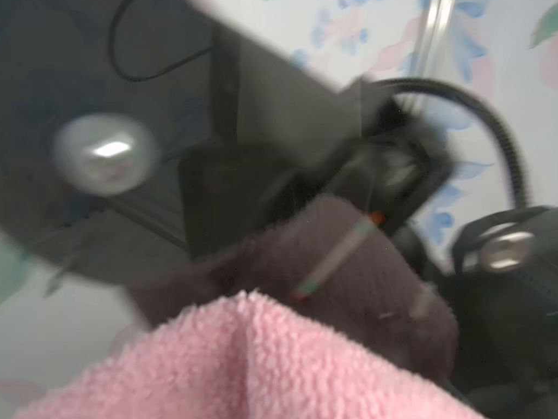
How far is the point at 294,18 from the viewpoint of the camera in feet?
1.658

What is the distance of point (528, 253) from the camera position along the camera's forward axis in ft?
0.357

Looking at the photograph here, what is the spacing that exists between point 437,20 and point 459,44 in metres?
0.055

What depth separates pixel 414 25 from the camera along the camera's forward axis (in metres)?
0.633

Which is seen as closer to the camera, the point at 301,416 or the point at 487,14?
the point at 301,416

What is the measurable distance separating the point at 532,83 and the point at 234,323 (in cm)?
63.0

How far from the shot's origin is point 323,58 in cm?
54.6

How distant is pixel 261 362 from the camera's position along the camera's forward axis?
0.210 feet

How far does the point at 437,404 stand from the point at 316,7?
544mm

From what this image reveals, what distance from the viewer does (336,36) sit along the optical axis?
1.803 feet

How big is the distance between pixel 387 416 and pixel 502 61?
25.91 inches

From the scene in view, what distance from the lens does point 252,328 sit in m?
0.069

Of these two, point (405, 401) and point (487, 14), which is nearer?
point (405, 401)

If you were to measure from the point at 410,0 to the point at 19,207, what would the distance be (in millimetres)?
681

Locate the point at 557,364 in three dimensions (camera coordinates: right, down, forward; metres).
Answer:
(0.086, 0.045, 0.098)

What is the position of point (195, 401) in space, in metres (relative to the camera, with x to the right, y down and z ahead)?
(-0.015, 0.033, 0.068)

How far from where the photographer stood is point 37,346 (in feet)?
1.435

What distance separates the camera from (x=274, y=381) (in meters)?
0.061

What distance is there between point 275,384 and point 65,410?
3.7 centimetres

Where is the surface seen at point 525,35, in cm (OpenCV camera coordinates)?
(37.8, -24.9, 52.6)
